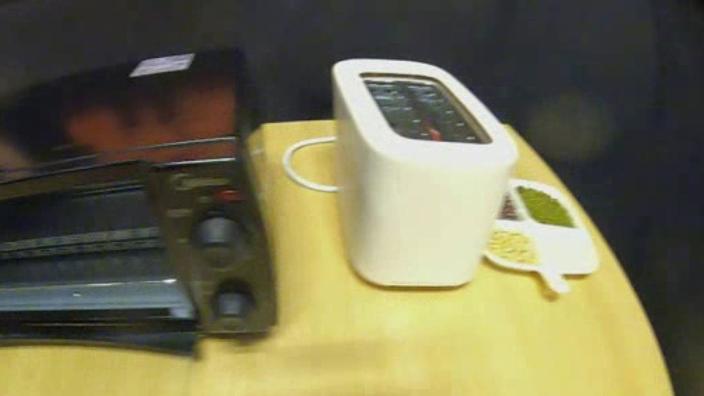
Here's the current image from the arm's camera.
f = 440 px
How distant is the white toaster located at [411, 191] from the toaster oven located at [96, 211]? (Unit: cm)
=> About 28.5 cm.
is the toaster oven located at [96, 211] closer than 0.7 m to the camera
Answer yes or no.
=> Yes.
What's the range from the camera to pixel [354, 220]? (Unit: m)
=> About 0.369 m.
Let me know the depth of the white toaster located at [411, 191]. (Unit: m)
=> About 0.316 m.
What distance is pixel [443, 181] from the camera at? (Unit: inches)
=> About 12.3 in.
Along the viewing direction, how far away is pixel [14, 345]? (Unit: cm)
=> About 28.4 cm.
